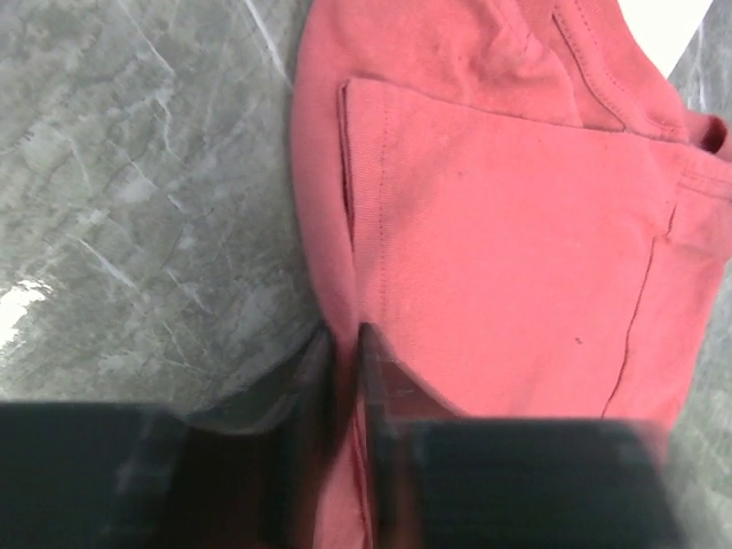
camera range to the point at (254, 498): 7.0 centimeters.
the point at (374, 231) observed depth: 14.9 centimeters.
the point at (383, 292) distance from viewpoint: 15.3 centimeters.
nearer of the point at (423, 46) and the point at (511, 198): The point at (423, 46).
direct distance the point at (275, 61)–the point at (423, 46): 5.0 centimeters.
